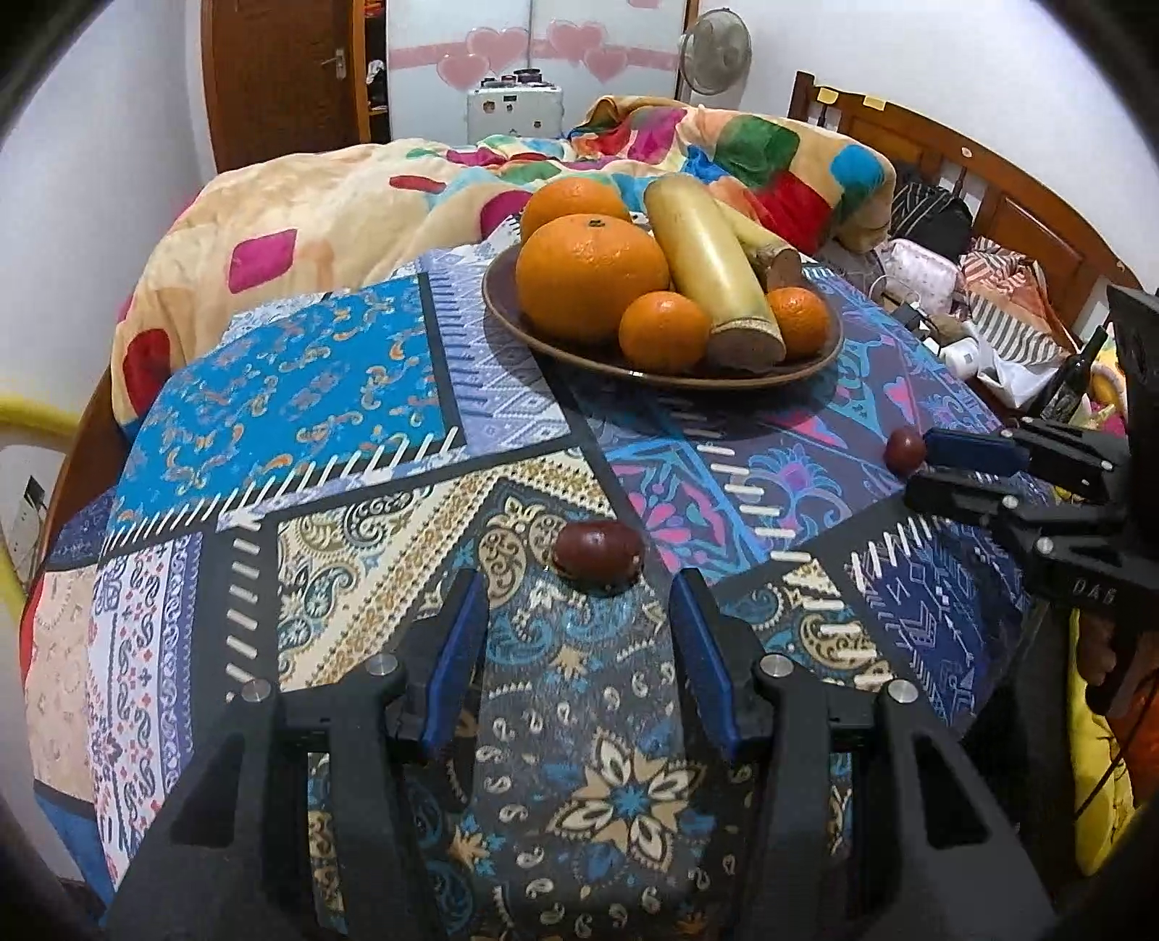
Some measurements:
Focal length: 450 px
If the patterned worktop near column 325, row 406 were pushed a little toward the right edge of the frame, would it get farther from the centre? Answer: no
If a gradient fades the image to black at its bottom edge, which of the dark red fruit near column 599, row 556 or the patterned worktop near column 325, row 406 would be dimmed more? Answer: the dark red fruit
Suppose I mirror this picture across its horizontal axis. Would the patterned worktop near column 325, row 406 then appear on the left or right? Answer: left
